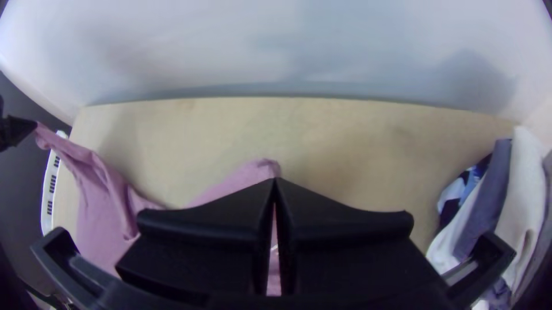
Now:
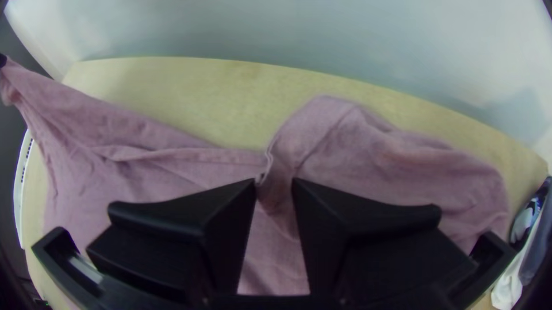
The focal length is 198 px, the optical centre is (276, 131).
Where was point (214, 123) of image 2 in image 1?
[175, 140]
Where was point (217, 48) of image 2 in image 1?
[177, 90]
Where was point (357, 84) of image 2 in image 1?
[252, 100]
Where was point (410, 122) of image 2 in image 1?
[288, 119]
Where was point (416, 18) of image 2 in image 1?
[283, 39]
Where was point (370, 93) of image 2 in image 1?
[260, 104]
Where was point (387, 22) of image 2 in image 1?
[265, 50]
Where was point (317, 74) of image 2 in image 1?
[227, 100]
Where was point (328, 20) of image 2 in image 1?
[229, 61]
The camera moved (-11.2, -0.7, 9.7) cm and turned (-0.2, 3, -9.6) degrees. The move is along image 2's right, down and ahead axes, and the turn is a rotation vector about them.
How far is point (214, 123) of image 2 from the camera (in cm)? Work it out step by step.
In image 1: (175, 140)
Lens distortion: too large to triangulate
Depth: about 15.9 cm
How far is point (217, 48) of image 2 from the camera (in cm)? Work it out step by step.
In image 1: (177, 90)
Lens distortion: too large to triangulate
Depth: about 22.1 cm
